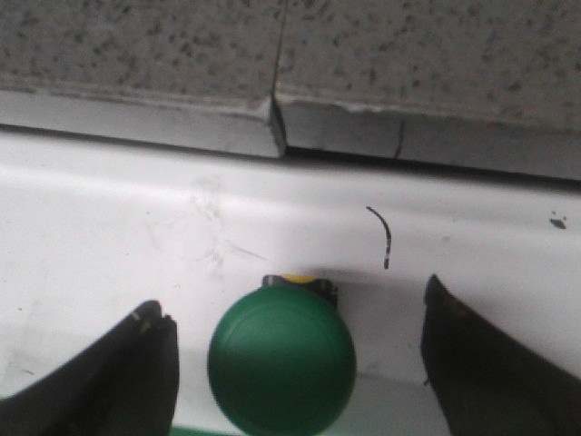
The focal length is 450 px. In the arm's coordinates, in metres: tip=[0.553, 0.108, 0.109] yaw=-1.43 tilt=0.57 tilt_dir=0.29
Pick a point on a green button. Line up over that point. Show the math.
Green button: pixel (281, 358)
Spot straight below the gripper: (299, 330)
Error right in the picture ≈ -0.004 m
Error up in the picture ≈ -0.007 m
Picture right, in the arm's axes = (cos(yaw), sin(yaw)) = (cos(-1.43), sin(-1.43)) = (0.140, -0.990)
Picture up, in the arm's axes = (-sin(yaw), cos(yaw)) = (0.990, 0.140)
Move = error right × picture right + error up × picture up = -0.004 × (0.140, -0.990) + (-0.007) × (0.990, 0.140) = (-0.007, 0.003) m
New position = tip + move = (0.553, 0.108) + (-0.007, 0.003) = (0.546, 0.111) m
Length of the move = √((-0.007)² + 0.003²) = 0.008 m
Lined up before the move (within 0.02 m)? 0.008 < 0.02, so yes
